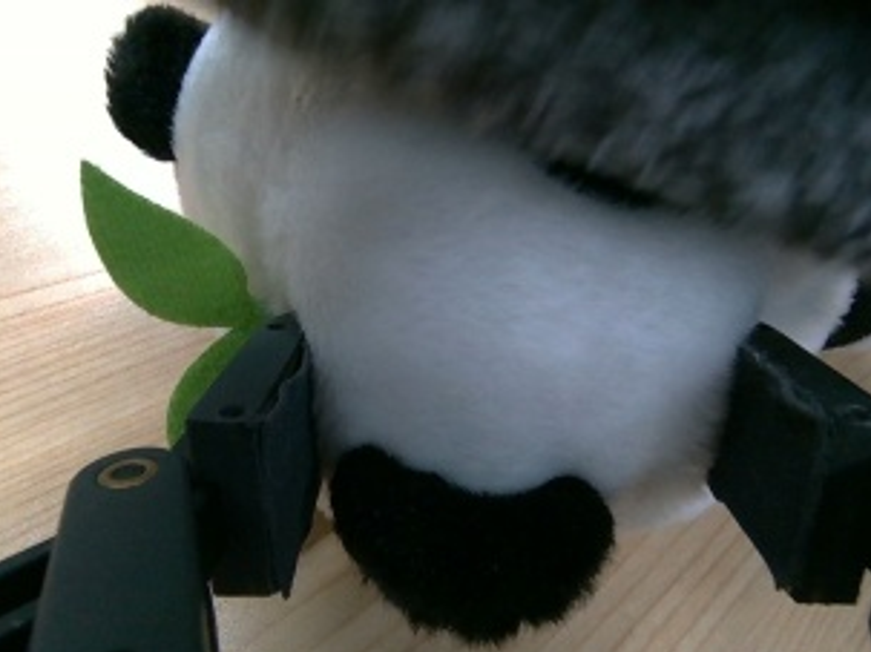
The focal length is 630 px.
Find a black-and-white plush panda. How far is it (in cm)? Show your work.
Pixel: (527, 308)
Edge pixels: (347, 547), (511, 151)
Span in the image = sqrt((511 - 347)^2 + (547 - 151)^2) = 429 px
True span ≈ 5.5 cm
Depth = focal length * true span / span in the image = 630 * 5.5 / 429 = 8.1 cm
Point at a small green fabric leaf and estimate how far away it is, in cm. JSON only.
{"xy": [176, 271], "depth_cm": 9.8}
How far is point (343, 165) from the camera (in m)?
0.087
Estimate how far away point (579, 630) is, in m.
0.130
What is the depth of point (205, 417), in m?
0.069
